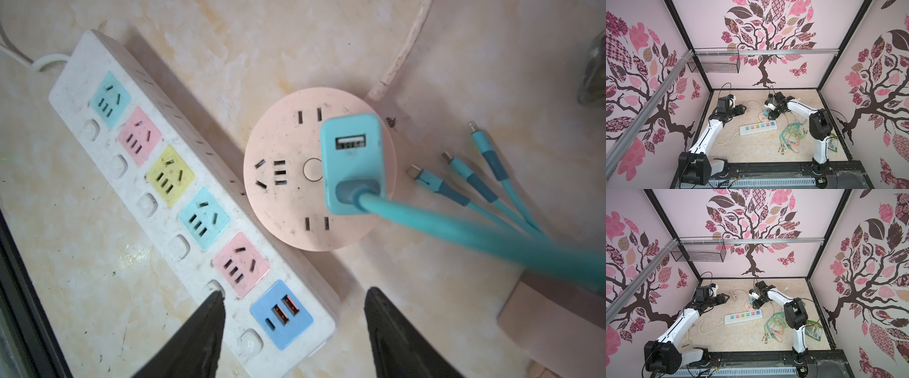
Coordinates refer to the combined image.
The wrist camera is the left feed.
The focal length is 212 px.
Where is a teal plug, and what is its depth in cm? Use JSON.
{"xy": [353, 164], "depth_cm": 8.9}
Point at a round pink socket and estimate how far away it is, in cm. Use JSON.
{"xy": [289, 195], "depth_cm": 14.2}
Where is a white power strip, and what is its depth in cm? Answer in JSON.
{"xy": [164, 183], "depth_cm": 16.5}
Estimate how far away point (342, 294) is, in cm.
16.3
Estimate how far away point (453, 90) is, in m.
0.144
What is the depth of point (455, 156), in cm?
14.4
